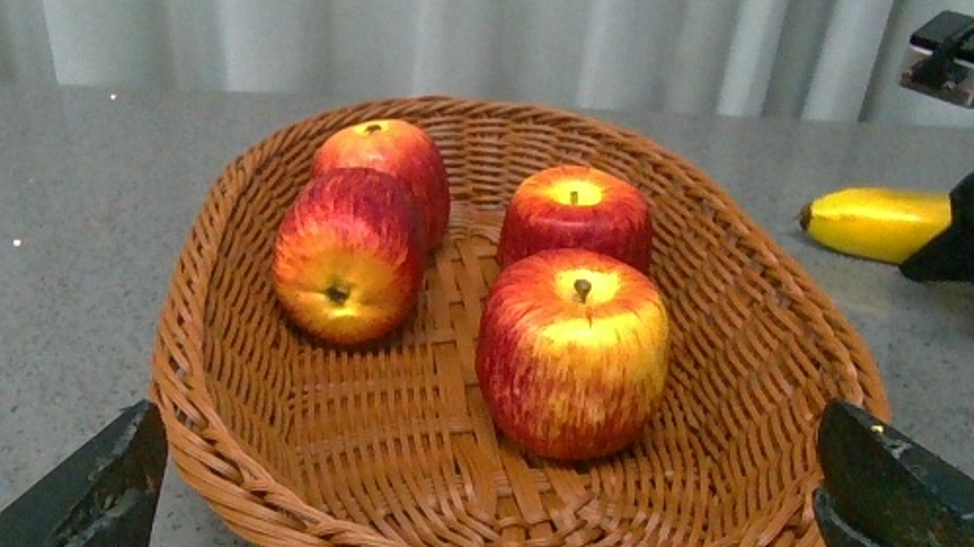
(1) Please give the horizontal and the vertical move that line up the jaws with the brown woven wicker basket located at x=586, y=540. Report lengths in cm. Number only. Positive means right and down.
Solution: +4.8, +13.6
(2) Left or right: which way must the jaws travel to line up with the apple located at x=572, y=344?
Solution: right
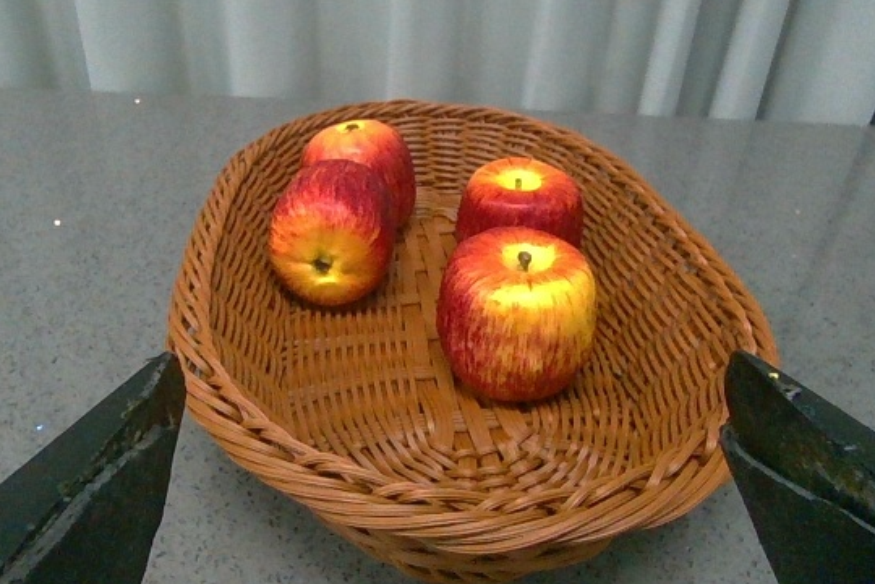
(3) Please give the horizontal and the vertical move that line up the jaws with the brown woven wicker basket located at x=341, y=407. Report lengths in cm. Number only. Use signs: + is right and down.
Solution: -2.8, +13.6
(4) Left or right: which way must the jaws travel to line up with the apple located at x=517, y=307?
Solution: right
